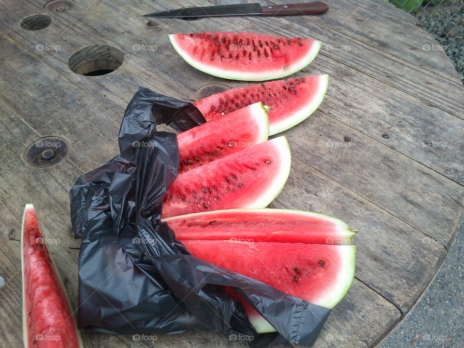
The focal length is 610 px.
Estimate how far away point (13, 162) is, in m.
0.985
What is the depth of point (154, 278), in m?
0.780
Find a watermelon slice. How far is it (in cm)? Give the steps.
Pixel: (261, 226)
Opposite edges: (163, 220), (354, 233)
Size in the image = √((354 − 163)² + (233 − 220)²) = 191 px
Real size ≈ 27.0 cm
Depth = focal length × real size ÷ size in the image = 610 × 27.0 ÷ 191 = 86.2 cm
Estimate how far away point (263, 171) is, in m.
0.946
